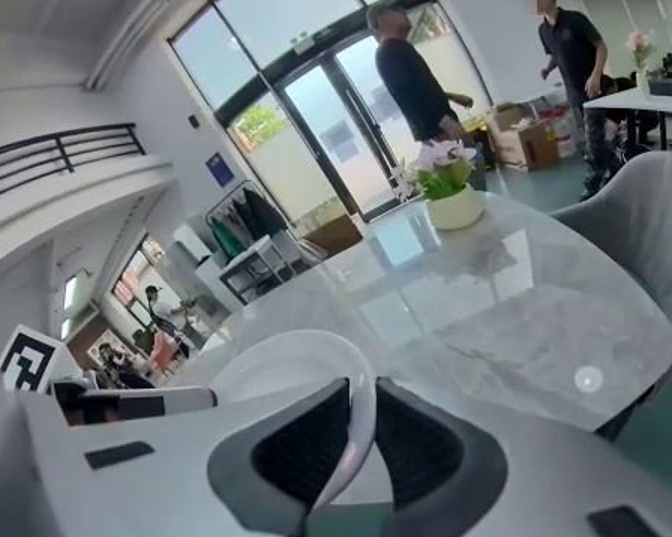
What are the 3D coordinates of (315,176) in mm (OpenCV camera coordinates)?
(-310, -1330, 3158)

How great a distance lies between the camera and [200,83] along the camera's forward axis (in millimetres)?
2605

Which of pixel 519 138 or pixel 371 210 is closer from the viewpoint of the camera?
pixel 519 138

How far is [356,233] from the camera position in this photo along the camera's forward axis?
115.58 inches

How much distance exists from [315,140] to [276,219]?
124.1 cm

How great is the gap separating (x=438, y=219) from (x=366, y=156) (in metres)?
2.85

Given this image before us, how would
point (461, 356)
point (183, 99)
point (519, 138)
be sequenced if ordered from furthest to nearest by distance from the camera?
1. point (183, 99)
2. point (519, 138)
3. point (461, 356)

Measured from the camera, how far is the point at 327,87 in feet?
8.50

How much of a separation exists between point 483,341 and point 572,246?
0.669ft

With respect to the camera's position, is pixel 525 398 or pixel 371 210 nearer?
pixel 525 398

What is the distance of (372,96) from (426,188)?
3.00m

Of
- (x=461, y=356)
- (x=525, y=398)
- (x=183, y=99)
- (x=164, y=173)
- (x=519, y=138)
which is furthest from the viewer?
(x=164, y=173)

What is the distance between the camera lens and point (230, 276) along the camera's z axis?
2.56 metres

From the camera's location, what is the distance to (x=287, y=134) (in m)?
2.95

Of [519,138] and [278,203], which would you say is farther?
[278,203]

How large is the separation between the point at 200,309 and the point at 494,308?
14.142 feet

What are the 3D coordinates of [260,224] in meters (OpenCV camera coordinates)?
(-1.026, -0.592, 2.997)

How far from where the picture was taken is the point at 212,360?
0.69 m

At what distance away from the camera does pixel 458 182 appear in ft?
1.37

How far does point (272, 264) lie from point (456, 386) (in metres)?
2.48

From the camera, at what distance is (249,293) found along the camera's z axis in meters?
2.95

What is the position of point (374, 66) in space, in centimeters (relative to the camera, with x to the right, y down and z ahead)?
(42.9, -267.0, 237.8)

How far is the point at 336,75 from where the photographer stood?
98.46 inches
